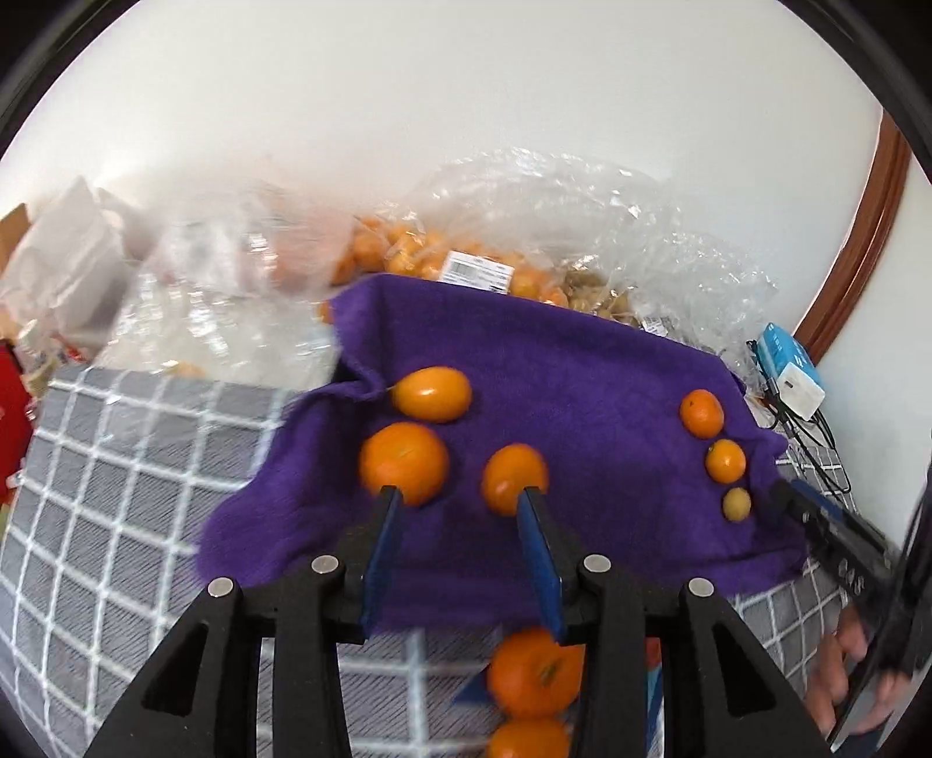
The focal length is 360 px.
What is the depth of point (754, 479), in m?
0.213
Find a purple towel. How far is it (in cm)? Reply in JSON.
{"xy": [590, 390], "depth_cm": 25.5}
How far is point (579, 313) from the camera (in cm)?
26.4
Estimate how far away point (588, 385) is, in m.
0.259
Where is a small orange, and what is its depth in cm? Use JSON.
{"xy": [406, 456], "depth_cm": 15.7}
